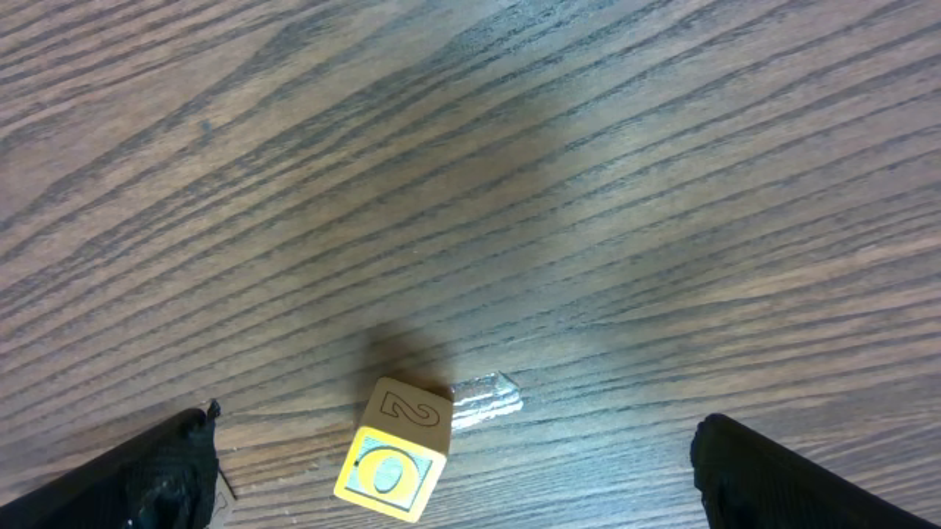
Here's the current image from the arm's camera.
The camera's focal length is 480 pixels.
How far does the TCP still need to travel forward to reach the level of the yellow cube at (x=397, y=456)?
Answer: 39mm.
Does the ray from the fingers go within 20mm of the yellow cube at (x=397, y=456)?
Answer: No.
